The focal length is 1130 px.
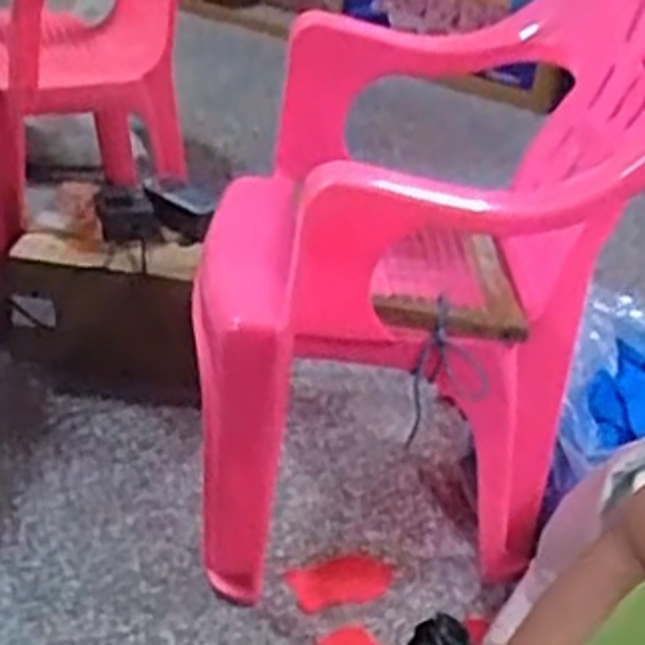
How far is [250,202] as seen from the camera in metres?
1.325

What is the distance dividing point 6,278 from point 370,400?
51.0 centimetres

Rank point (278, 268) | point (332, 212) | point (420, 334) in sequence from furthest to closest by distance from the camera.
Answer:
point (278, 268) > point (420, 334) > point (332, 212)

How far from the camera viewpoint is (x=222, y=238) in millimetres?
1277

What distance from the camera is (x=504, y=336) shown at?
3.731ft

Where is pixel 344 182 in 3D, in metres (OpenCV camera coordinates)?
(0.018, -0.118, 0.976)

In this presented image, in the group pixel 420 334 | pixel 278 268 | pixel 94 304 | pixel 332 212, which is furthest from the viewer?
pixel 94 304

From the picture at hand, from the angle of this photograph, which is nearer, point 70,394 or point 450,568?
point 450,568

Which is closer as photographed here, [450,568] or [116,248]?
[450,568]

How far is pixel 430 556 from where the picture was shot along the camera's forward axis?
129.9cm

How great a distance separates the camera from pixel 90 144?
7.270 feet

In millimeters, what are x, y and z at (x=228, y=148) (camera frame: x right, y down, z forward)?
(-189, -346, 2287)

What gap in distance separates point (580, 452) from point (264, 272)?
1.465ft

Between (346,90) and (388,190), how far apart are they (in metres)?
0.451

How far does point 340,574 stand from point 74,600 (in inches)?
11.55

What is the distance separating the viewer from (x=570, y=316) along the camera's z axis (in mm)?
1190

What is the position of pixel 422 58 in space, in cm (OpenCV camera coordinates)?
(12.0, -31.8, 140.0)

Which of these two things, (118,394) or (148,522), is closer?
(148,522)

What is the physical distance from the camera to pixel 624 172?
3.280ft

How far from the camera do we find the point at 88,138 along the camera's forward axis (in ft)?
7.219

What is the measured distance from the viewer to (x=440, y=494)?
138.9 cm

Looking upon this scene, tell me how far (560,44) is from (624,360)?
42.8 centimetres

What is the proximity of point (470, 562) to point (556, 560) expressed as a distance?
5.01 inches
